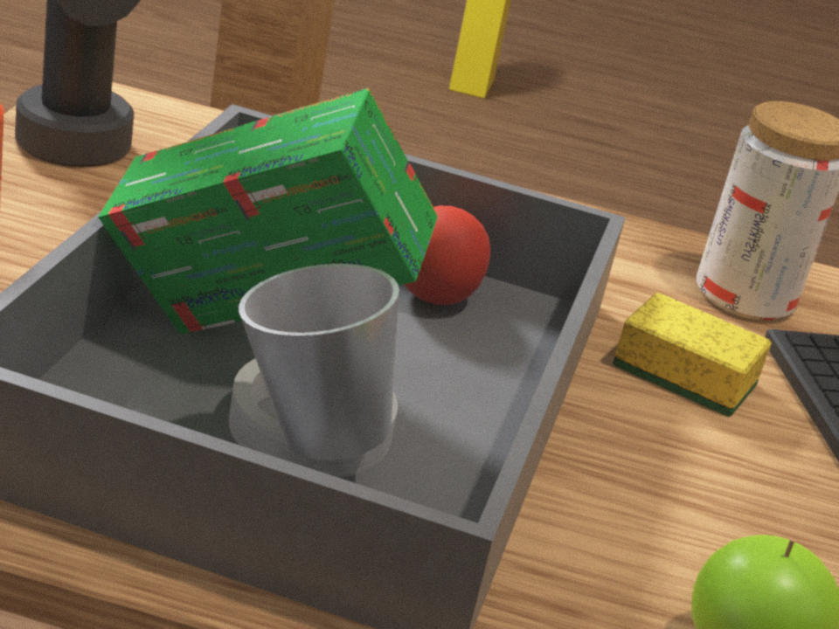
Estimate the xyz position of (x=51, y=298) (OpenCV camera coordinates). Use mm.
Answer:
(-212, -9, 841)

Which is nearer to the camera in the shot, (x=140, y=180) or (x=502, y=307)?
(x=140, y=180)

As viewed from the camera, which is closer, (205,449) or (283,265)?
(205,449)

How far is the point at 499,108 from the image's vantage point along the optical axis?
143.41 inches

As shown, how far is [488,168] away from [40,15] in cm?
121.4

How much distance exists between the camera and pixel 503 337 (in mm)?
999

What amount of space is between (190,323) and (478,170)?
7.910 feet

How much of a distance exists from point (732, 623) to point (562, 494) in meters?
0.164

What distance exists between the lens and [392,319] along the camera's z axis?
76.5cm

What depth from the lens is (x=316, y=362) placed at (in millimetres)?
747

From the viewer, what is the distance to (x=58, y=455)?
2.428 feet

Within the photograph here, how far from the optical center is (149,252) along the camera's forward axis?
2.908 feet

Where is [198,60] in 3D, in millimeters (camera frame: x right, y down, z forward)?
(-538, -619, 3561)

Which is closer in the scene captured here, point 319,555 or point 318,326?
point 319,555

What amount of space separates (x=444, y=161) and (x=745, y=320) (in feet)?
7.378

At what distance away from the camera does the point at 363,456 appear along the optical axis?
0.831m

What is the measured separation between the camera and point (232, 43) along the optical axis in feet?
7.424
